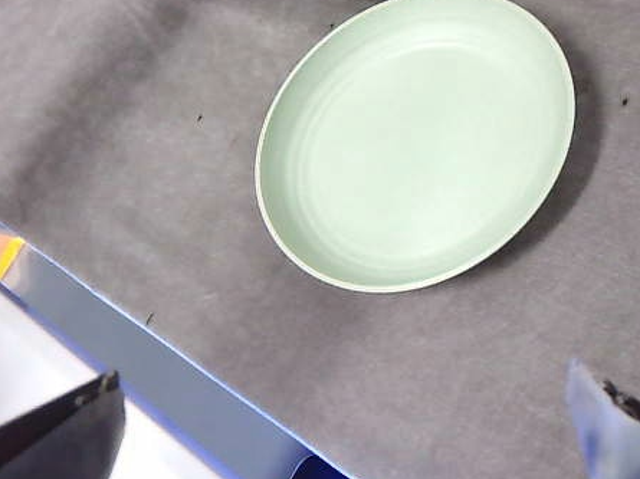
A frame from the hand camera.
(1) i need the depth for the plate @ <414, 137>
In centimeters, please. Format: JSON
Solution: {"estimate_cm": 40.1}
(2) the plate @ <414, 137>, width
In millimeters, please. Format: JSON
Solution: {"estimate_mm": 195}
